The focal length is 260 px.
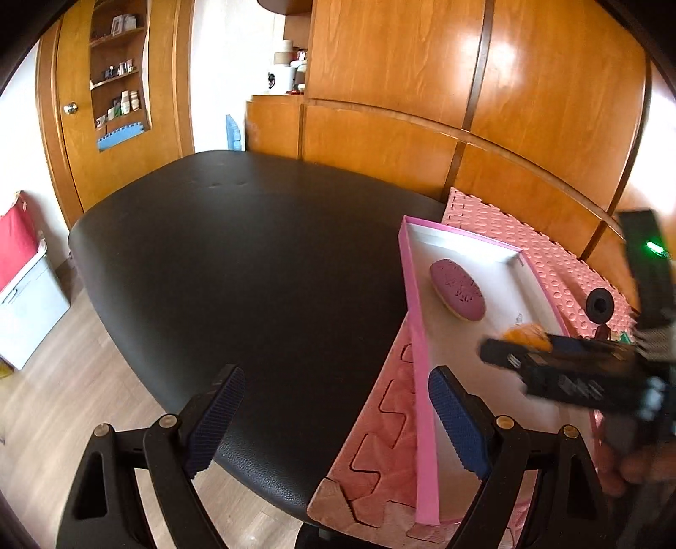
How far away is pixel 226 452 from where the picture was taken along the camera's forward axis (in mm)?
148

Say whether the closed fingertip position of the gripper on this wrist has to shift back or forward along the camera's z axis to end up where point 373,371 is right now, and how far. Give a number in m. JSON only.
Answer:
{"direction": "forward", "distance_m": 0.070}

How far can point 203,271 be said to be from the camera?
0.282 m

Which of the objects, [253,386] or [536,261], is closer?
[253,386]

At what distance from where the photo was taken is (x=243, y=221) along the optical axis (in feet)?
1.199

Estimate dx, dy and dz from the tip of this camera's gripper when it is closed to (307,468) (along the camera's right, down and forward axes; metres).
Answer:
(-0.018, 0.078, 0.010)

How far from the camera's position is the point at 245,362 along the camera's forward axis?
0.668ft

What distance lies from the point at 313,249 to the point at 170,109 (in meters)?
1.708

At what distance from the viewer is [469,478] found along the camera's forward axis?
0.128 m

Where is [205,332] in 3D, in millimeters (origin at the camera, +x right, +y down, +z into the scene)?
(-124, 36, 222)

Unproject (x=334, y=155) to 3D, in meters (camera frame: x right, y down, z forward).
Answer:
(-0.004, -0.342, 0.574)

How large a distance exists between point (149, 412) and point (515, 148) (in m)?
1.278

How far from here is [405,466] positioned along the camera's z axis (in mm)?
138

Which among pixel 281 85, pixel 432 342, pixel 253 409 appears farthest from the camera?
pixel 281 85

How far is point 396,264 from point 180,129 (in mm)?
1786

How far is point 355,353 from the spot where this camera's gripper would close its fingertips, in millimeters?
87

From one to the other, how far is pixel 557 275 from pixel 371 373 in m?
0.387

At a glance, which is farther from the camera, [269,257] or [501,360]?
[269,257]

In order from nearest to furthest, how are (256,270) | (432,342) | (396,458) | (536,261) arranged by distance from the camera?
(396,458) → (432,342) → (256,270) → (536,261)

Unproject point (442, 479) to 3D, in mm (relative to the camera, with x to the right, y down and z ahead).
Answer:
(70, 121, 129)

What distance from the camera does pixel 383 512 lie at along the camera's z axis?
4.53 inches

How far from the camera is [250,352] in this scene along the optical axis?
21.1cm

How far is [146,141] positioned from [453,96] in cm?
171.9

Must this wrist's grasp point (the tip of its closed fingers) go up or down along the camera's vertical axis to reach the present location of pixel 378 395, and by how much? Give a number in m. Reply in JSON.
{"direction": "down", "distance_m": 0.037}

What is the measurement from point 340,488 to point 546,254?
0.503 metres

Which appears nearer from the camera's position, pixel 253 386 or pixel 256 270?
pixel 253 386

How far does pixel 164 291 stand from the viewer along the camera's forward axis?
0.256m
